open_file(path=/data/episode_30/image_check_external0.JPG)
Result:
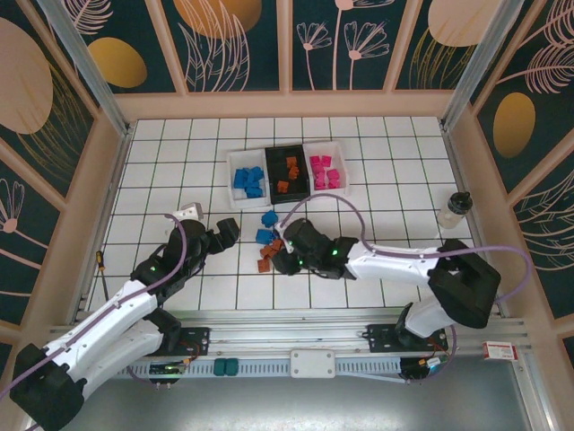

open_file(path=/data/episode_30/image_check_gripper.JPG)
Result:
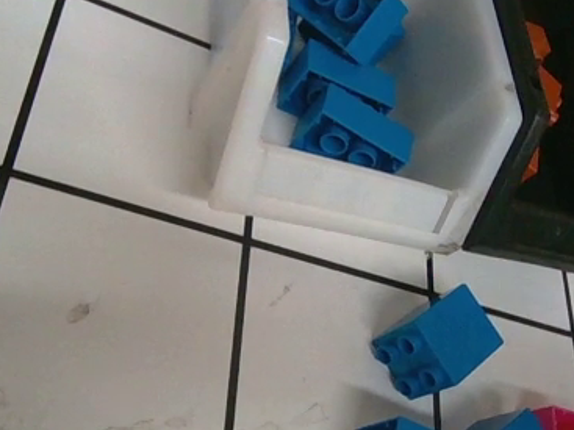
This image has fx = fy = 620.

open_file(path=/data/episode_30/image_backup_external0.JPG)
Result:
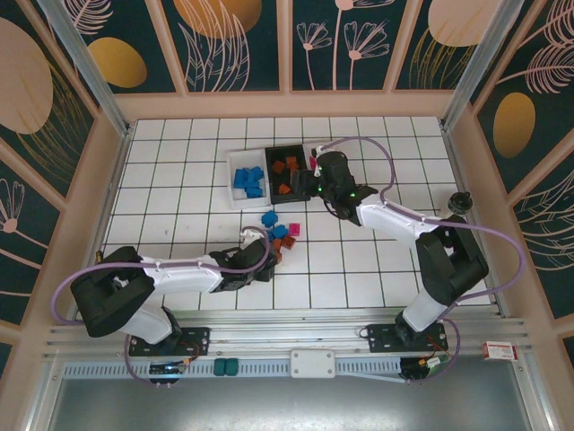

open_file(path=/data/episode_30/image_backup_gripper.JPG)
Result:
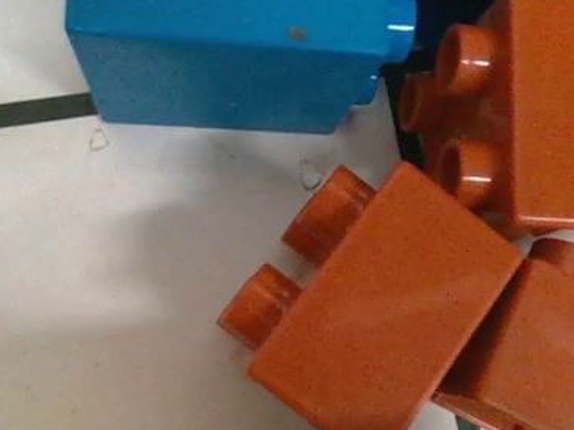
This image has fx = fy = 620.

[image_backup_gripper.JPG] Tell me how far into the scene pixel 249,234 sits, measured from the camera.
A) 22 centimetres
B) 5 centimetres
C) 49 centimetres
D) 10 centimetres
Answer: D
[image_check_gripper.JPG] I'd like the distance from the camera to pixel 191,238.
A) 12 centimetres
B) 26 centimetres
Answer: B
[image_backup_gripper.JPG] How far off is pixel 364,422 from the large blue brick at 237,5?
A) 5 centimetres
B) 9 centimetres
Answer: A
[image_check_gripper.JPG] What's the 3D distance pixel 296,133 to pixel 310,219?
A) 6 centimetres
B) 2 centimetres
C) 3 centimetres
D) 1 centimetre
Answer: A
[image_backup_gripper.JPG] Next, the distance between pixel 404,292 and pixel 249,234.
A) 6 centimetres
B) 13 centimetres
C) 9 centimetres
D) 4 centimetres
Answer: D
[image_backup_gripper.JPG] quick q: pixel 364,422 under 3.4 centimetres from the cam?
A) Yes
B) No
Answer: B
